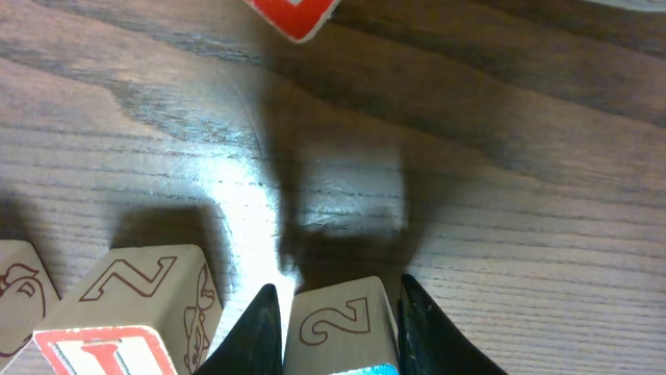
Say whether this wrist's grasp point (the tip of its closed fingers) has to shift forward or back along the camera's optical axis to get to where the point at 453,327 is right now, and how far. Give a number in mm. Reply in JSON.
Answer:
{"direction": "back", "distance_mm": 29}

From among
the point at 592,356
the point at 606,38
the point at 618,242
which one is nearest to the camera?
the point at 606,38

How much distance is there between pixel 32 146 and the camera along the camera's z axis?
8.7cm

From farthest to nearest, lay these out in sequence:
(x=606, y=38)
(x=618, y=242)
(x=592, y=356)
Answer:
(x=592, y=356)
(x=618, y=242)
(x=606, y=38)

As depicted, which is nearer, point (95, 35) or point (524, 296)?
point (95, 35)

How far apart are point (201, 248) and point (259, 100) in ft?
0.161

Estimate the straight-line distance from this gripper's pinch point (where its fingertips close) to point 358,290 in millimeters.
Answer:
10

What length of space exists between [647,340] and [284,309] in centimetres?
12.6

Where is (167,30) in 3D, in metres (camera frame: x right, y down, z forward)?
(-0.036, -0.034, 0.074)

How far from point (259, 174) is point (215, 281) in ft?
0.136

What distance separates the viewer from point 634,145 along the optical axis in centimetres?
8.5

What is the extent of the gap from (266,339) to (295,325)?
1.8 cm

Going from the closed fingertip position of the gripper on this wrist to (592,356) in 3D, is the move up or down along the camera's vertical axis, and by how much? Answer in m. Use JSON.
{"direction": "down", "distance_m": 0.027}

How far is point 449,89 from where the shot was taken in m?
0.079

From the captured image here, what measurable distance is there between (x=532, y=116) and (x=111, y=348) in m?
0.114

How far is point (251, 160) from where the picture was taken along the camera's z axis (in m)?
0.088

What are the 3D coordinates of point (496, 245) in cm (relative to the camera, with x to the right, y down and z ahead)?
(4.9, 1.8, 9.9)

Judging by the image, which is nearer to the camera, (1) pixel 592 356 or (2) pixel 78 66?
(2) pixel 78 66

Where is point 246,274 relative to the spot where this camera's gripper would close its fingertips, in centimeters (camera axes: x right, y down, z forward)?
(-2.6, -0.7, 1.1)

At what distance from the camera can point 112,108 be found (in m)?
0.083

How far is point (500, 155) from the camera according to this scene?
0.087 m

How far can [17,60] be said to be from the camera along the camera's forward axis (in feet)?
0.255

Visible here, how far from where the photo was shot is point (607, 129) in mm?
83

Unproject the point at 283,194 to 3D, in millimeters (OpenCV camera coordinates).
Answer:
(-13, 2, 93)

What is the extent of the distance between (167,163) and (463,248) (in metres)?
0.087

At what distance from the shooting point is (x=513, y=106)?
8.1 cm
